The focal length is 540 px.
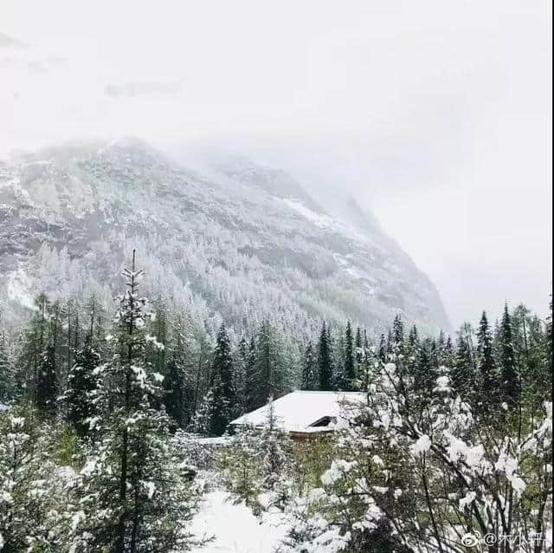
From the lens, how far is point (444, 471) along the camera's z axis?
18.2 feet

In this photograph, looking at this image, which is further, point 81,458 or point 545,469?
point 81,458

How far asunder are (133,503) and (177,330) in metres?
57.0

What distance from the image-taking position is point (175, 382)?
57.0 m

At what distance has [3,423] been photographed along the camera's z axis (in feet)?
60.6

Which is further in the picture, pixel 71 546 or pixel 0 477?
pixel 0 477

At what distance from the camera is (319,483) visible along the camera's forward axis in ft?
61.8

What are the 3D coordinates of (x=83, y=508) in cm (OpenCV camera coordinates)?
(-500, 598, 1397)

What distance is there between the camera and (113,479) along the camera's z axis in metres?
14.1

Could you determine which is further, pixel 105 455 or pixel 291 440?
pixel 291 440

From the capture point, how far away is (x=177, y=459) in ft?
51.2

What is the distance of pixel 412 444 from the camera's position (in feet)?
18.7

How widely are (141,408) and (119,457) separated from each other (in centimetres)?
137

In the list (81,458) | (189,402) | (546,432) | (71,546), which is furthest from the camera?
(189,402)

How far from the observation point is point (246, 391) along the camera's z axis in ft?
228

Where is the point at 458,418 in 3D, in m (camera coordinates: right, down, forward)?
(2.12, 1.66, 6.33)

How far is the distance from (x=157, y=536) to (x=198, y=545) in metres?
1.31

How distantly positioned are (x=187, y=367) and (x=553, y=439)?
6882 centimetres

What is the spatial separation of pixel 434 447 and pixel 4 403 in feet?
205

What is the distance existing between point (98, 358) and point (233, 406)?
20782 mm

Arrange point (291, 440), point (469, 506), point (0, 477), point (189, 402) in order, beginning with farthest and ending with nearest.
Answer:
point (189, 402), point (291, 440), point (0, 477), point (469, 506)

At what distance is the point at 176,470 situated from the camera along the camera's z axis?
14.7 metres

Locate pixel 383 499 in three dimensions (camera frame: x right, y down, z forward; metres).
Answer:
(1.11, 2.34, 5.67)
